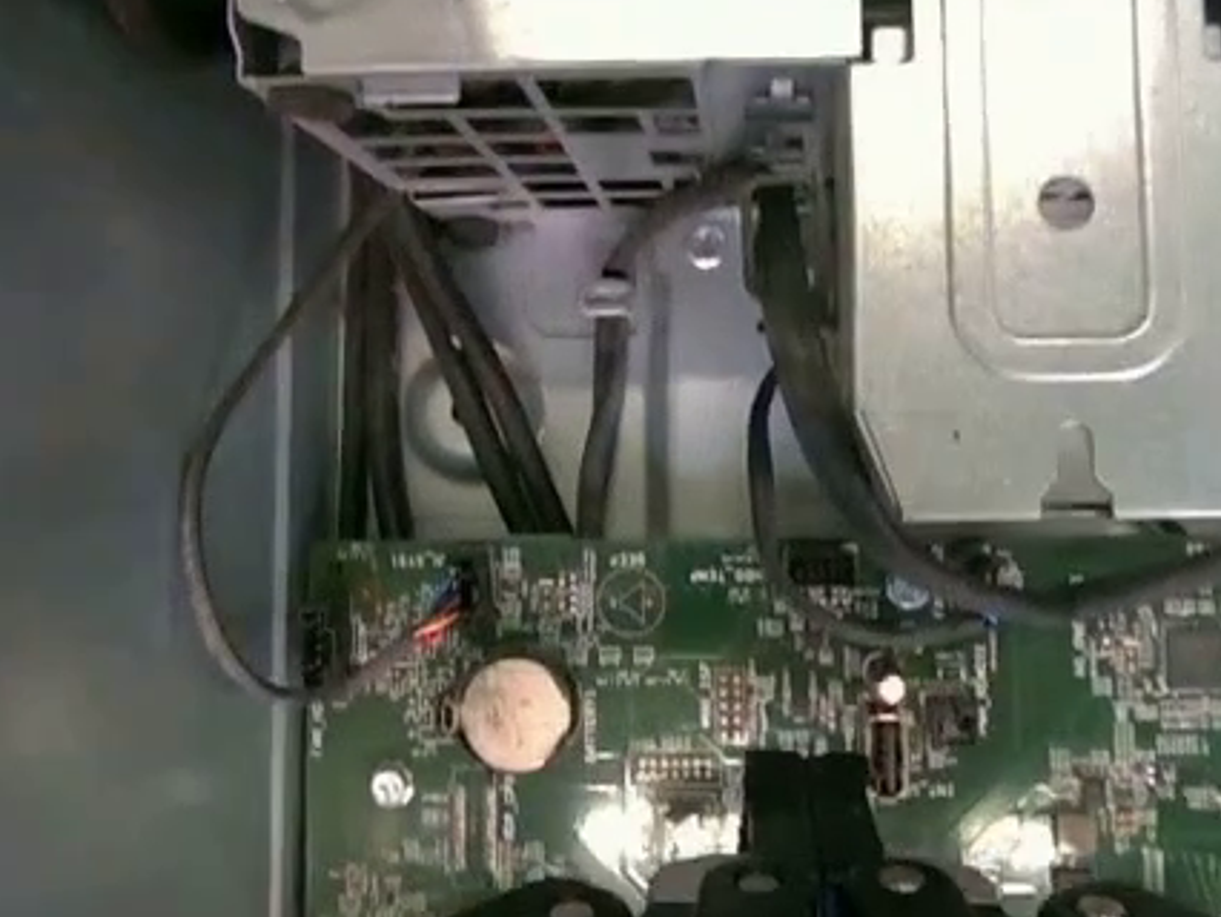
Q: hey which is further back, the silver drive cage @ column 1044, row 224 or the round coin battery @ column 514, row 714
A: The round coin battery
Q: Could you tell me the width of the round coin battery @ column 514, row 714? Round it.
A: Roughly 2 cm
